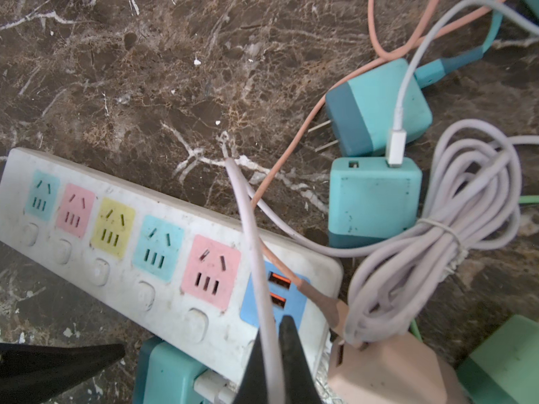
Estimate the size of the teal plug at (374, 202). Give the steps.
True size ~ 4.1 cm
Opposite edges: (373, 242), (376, 157)
Size in pixels = sqrt((376 - 373)**2 + (242 - 157)**2) = 85 px
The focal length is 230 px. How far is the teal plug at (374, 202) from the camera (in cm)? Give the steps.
Distance from the camera = focal length * true size / size in pixels = 230 * 4.1 / 85 = 11.1 cm
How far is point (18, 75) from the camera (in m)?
0.264
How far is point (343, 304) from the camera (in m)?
0.107
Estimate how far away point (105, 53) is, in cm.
22.5
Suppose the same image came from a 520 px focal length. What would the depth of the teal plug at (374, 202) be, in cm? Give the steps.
Distance from the camera = focal length * true size / size in pixels = 520 * 4.1 / 85 = 25.1 cm
